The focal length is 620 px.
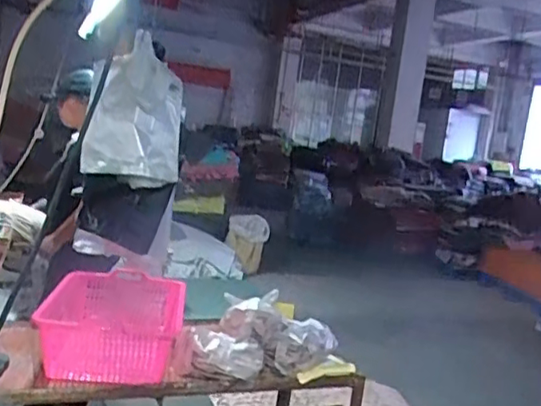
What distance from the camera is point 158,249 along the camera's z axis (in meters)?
1.692

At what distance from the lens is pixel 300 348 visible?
1.840 metres

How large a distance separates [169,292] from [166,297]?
0.023 meters

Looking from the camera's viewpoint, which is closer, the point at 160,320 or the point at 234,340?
the point at 234,340

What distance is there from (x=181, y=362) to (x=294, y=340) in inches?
13.34

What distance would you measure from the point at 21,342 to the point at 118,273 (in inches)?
15.68

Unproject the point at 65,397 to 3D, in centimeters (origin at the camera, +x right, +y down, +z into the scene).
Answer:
(-52.8, 50.0, 158.7)

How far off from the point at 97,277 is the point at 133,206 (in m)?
0.618

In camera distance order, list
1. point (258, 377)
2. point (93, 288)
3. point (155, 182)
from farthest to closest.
point (93, 288) → point (258, 377) → point (155, 182)

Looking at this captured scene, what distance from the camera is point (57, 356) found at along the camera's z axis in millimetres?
1636

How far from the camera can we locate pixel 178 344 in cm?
179.1

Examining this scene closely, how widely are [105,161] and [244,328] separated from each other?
66.9 cm

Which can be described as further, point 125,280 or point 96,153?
point 125,280

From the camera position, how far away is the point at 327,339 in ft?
6.252

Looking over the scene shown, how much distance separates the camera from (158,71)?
1548 mm

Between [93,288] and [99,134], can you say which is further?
[93,288]

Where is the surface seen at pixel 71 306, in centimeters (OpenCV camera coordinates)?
(-66.4, 34.5, 205.8)

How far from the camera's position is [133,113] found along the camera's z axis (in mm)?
1543

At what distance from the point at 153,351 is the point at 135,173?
0.503 m

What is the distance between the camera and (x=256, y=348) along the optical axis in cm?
183.4

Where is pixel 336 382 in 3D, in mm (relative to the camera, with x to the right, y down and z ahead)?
(201, 550, 1886)

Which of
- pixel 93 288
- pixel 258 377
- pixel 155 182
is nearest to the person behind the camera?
pixel 155 182

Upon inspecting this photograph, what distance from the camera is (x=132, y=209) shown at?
1.607 meters
